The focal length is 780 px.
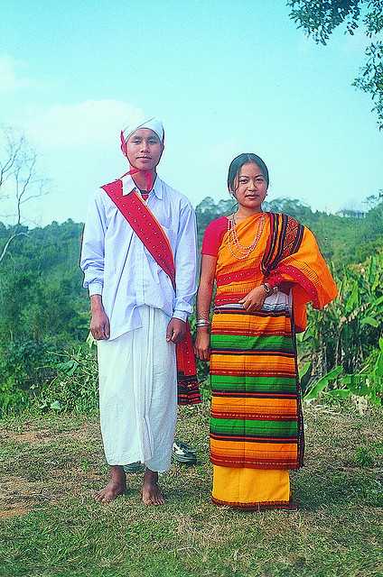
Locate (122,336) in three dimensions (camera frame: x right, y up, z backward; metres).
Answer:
(-0.35, -0.25, -3.99)

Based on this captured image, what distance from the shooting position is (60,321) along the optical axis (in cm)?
854

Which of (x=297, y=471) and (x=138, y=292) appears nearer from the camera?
(x=138, y=292)

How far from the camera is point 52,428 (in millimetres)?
6379

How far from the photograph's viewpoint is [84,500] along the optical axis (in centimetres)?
420

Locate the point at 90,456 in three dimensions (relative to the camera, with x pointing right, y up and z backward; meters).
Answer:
(-0.69, -1.15, -5.35)

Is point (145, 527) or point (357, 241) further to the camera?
point (357, 241)

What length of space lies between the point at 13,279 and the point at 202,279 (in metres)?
4.64

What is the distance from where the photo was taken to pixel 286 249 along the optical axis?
13.0ft

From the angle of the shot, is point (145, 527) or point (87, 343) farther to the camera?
point (87, 343)

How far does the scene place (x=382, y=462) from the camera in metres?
5.10

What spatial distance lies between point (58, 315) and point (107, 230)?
4568 millimetres

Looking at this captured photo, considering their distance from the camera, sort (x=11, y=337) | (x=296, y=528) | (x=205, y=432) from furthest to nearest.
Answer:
(x=11, y=337) → (x=205, y=432) → (x=296, y=528)

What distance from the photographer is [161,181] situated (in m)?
4.21

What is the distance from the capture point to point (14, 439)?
601 centimetres

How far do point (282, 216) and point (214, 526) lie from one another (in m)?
1.58

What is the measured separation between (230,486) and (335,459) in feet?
4.73

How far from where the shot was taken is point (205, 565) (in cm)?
332

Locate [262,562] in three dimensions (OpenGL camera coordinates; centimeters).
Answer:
(30, -117, -334)

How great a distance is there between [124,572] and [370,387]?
164 inches

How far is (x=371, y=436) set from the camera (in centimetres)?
582

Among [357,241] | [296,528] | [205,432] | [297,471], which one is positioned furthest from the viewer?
[357,241]

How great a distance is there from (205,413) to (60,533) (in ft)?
10.3
